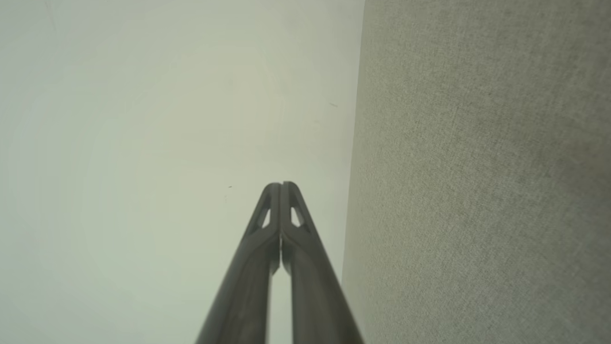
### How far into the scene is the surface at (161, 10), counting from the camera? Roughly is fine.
around 34 centimeters

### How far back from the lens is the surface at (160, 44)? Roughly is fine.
around 34 centimeters

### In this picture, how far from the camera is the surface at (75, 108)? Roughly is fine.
around 35 centimeters

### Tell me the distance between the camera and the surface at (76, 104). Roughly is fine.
around 35 centimeters

